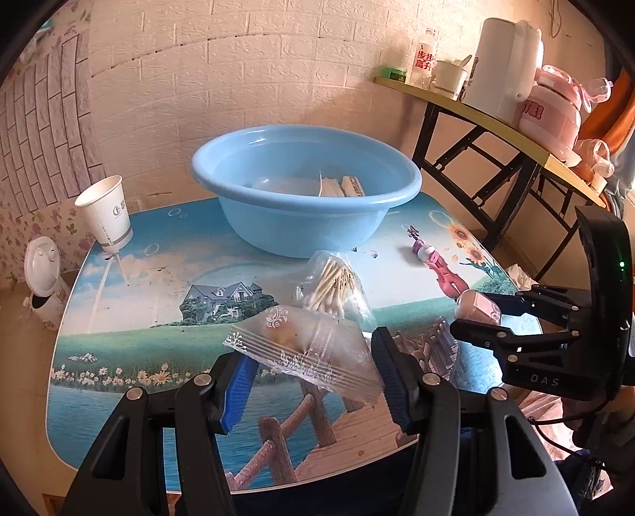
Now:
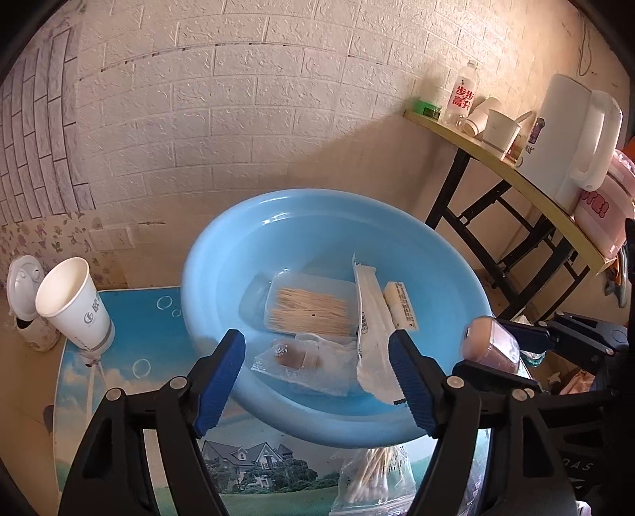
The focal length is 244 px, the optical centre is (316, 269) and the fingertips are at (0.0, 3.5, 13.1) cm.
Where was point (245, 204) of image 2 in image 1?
[230, 134]
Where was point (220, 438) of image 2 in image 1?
[205, 281]
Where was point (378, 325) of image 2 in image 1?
[332, 196]
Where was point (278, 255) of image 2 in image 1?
[260, 171]
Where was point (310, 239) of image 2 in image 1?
[285, 160]
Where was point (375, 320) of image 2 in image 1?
[330, 195]
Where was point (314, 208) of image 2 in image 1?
[288, 136]
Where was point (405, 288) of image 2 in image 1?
[358, 180]
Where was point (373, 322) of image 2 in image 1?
[329, 195]
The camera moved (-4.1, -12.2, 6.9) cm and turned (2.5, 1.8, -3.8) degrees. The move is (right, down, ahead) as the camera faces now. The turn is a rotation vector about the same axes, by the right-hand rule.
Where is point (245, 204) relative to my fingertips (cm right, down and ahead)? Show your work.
Match in image 1: (230, 134)
Lens distortion: too large to triangulate
Depth by eye ≈ 22.3 cm
Right of the camera ≈ -6.9 cm
Down from the camera ≈ -6.2 cm
Offset = (right, down, depth) − fingertips = (-6.9, -6.2, 22.3) − (0.0, 3.5, 13.1) = (-6.9, -9.7, 9.2) cm
Would the fingertips close on that exact spot? no
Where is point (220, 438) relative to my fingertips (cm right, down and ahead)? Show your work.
Match in image 1: (205, 281)
Lens distortion: too large to triangulate
Depth by eye ≈ 15.2 cm
Right of the camera ≈ -7.8 cm
Down from the camera ≈ 13.7 cm
Offset = (right, down, depth) − fingertips = (-7.8, 13.7, 15.2) − (0.0, 3.5, 13.1) = (-7.8, 10.2, 2.1) cm
Would the fingertips close on that exact spot? no
